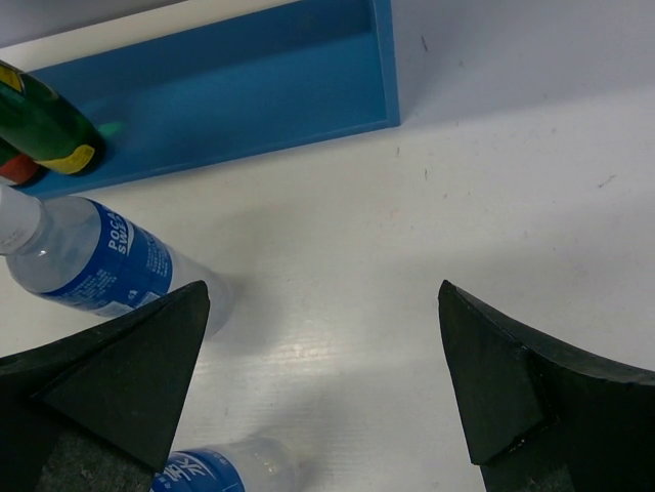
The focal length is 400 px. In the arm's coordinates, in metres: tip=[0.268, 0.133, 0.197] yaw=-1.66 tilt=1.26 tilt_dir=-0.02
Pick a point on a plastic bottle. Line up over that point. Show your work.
Plastic bottle: pixel (78, 255)
Spot straight below the gripper: (383, 353)
Gap right in the image ≈ -0.138 m
Gap up in the image ≈ 0.034 m
Image right, in the arm's axes = (cos(yaw), sin(yaw)) = (cos(-1.66), sin(-1.66)) = (-0.089, -0.996)
Image up, in the arm's axes = (-sin(yaw), cos(yaw)) = (0.996, -0.089)
Move = gap right × image right + gap up × image up = -0.138 × (-0.089, -0.996) + 0.034 × (0.996, -0.089) = (0.046, 0.134) m
New position = tip + move = (0.268, 0.133) + (0.046, 0.134) = (0.314, 0.267) m
Length of the move = √(0.046² + 0.134²) = 0.142 m
Lined up already (within 0.02 m)? 0.142 ≥ 0.02, so no
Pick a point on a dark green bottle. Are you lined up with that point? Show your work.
Dark green bottle: pixel (42, 123)
Spot straight below the gripper: (383, 353)
Gap right in the image ≈ -0.297 m
Gap up in the image ≈ 0.204 m
Image right, in the arm's axes = (cos(yaw), sin(yaw)) = (cos(-1.66), sin(-1.66)) = (-0.089, -0.996)
Image up, in the arm's axes = (-sin(yaw), cos(yaw)) = (0.996, -0.089)
Move = gap right × image right + gap up × image up = -0.297 × (-0.089, -0.996) + 0.204 × (0.996, -0.089) = (0.230, 0.278) m
New position = tip + move = (0.268, 0.133) + (0.230, 0.278) = (0.498, 0.411) m
Length of the move = √(0.230² + 0.278²) = 0.361 m
Lined up (within 0.02 m)? 0.361 ≥ 0.02, so no
